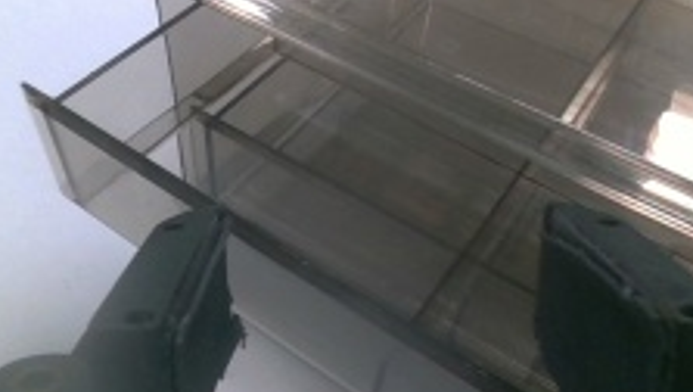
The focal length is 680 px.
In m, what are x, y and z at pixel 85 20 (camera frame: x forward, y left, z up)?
(0.288, 0.112, 0.076)

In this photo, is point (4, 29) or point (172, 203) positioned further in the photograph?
point (4, 29)

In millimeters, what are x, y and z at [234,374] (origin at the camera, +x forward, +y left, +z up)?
(190, 32, -51)

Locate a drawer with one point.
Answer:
(287, 206)

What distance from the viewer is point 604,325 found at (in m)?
0.079

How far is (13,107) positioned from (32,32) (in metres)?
0.045

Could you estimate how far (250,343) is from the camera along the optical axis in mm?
197

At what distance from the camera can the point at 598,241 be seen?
85 millimetres

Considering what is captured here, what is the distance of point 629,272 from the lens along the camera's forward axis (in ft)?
0.256

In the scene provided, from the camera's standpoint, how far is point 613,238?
8.6cm

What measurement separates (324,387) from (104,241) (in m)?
0.087

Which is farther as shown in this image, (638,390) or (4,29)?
(4,29)

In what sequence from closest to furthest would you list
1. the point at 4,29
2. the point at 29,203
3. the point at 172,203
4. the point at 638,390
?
1. the point at 638,390
2. the point at 172,203
3. the point at 29,203
4. the point at 4,29

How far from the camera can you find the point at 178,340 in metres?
0.069

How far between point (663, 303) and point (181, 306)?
5.1cm

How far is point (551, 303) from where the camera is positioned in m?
0.092

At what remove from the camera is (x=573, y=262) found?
0.282 ft

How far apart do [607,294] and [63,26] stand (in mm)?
269
